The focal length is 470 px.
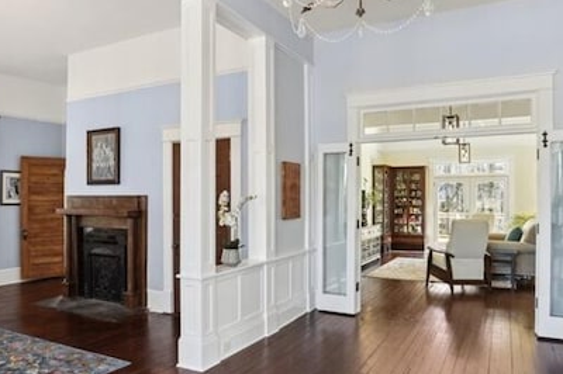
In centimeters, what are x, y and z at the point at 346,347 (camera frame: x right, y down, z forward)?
(58, 145, 427)

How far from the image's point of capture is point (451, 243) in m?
7.15

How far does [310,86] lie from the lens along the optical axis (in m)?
5.81

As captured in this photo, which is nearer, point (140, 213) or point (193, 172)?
point (193, 172)

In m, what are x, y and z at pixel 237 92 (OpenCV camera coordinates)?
(-0.51, -1.06, 5.30)

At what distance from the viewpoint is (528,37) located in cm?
498

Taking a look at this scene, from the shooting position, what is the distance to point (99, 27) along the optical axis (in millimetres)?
5388

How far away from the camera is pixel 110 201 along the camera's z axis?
5.86m

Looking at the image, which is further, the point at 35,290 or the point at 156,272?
the point at 35,290

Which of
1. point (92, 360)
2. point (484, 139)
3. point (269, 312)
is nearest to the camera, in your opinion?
point (92, 360)

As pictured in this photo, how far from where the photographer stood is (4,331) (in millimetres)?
4449

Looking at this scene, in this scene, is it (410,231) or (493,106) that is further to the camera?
(410,231)

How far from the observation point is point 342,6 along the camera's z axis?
16.4 feet

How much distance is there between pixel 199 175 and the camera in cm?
369

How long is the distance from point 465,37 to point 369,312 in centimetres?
320

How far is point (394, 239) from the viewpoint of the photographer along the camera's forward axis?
12866 mm

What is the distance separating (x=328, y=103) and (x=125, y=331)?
3.46 m

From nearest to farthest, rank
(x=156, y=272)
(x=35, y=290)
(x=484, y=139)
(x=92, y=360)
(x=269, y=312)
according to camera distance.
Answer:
(x=92, y=360) → (x=269, y=312) → (x=156, y=272) → (x=35, y=290) → (x=484, y=139)

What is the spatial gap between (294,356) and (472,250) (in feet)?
13.3

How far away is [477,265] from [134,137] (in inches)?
202

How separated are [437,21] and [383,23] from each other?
1.80ft

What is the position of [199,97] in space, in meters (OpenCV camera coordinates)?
(-0.66, -0.71, 3.73)

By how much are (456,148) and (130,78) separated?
8918 mm
